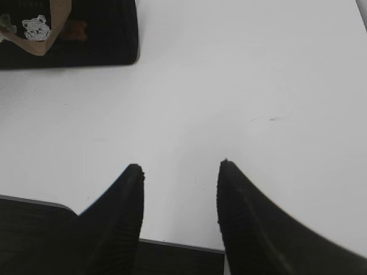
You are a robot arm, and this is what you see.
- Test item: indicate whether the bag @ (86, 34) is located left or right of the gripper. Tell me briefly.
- From what I can see, left.
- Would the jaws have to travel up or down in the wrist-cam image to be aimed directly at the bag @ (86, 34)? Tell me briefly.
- It's up.
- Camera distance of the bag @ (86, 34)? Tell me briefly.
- About 39.1 centimetres.
